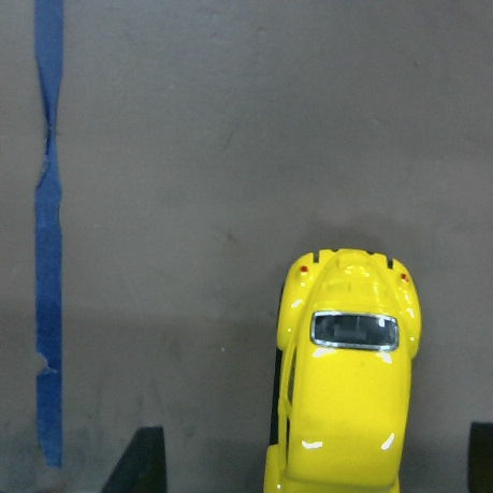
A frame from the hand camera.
For alignment with the car, what lateral step should the arm take?
Roughly 0.9 cm right.

Does the hand have to go higher or lower in its camera image to point at the car?
Up, in the camera frame.

